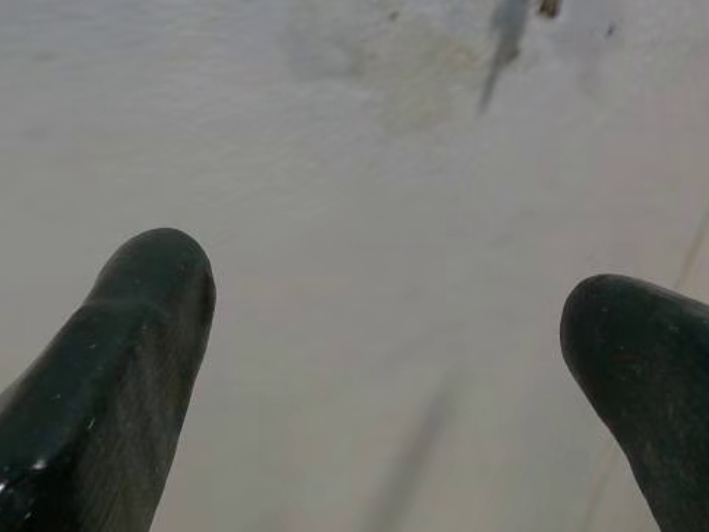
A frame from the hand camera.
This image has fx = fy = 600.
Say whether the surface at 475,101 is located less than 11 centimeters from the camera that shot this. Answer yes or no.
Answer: no
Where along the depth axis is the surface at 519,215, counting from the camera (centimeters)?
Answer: 30.9
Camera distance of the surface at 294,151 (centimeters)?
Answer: 24.1
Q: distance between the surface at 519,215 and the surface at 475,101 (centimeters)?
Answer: 7.6
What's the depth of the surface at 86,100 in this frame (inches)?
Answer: 7.9
